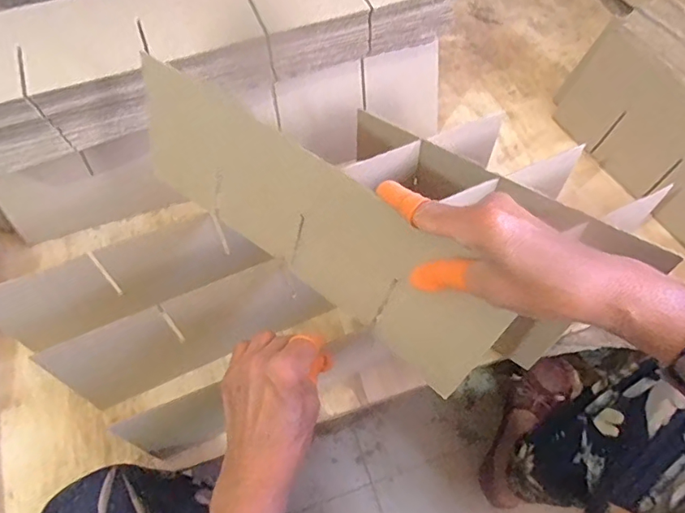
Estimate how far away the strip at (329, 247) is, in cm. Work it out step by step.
Opposite edges: (143, 72), (494, 343)
Actual span ≈ 35.9 cm
Apparent span = √((494 - 143)² + (343 - 72)²) = 443 px
Focal length ≈ 480 px
Distance from the camera = focal length · actual span / apparent span = 480 · 35.9 / 443 = 38.9 cm
